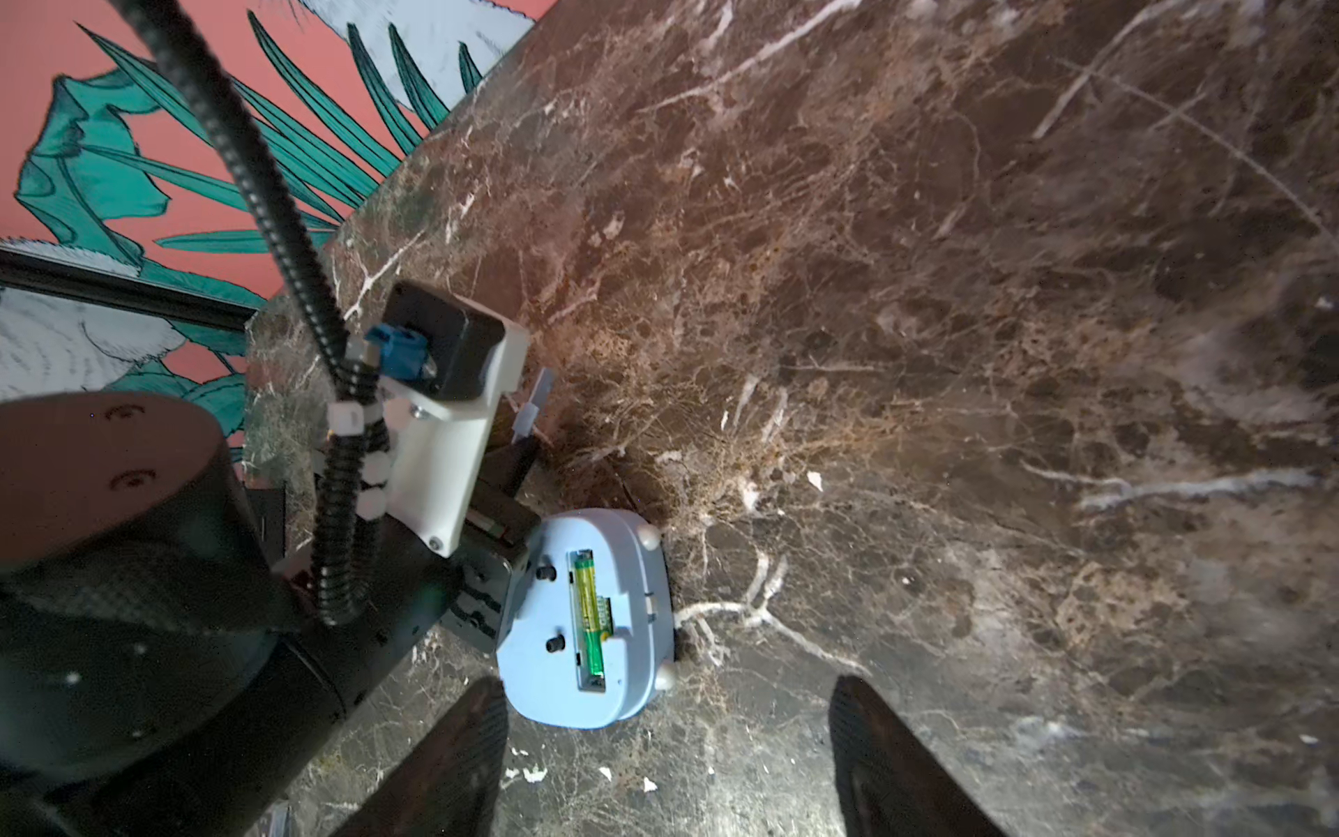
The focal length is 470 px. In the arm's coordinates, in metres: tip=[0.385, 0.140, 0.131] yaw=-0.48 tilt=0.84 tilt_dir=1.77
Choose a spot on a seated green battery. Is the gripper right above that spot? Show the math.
Seated green battery: at (590, 614)
Where the gripper would land: (833, 606)
Gap right in the picture ≈ -0.093 m
Gap up in the picture ≈ -0.008 m
Picture right, in the arm's axes = (cos(yaw), sin(yaw)) = (cos(-0.48), sin(-0.48)) = (0.887, -0.462)
Picture up, in the arm's axes = (-sin(yaw), cos(yaw)) = (0.462, 0.887)
Move = gap right × picture right + gap up × picture up = -0.093 × (0.887, -0.462) + (-0.008) × (0.462, 0.887) = (-0.086, 0.036) m
Goal = tip + move = (0.385, 0.140) + (-0.086, 0.036) = (0.299, 0.176) m
Length of the move = √((-0.086)² + 0.036²) = 0.093 m
Lined up (within 0.02 m)? 0.093 ≥ 0.02, so no
